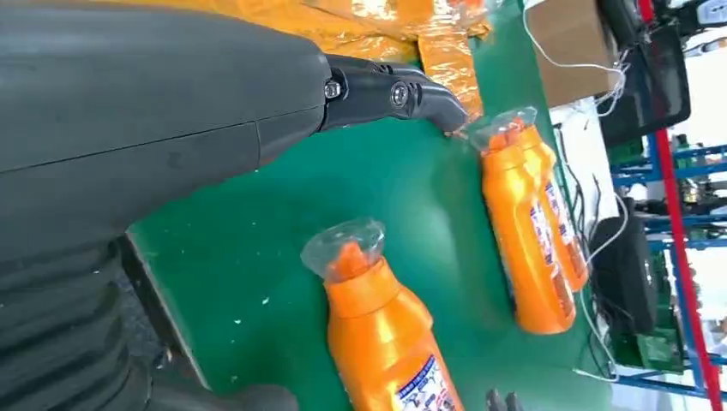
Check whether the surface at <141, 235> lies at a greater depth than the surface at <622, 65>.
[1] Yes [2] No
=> 2
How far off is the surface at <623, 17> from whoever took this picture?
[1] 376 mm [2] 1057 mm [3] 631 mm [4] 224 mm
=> 3
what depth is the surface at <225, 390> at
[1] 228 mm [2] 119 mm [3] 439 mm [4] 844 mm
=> 1
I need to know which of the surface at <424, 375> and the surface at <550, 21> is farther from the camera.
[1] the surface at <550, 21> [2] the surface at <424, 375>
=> 1
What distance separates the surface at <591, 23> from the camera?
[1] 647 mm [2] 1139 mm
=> 1
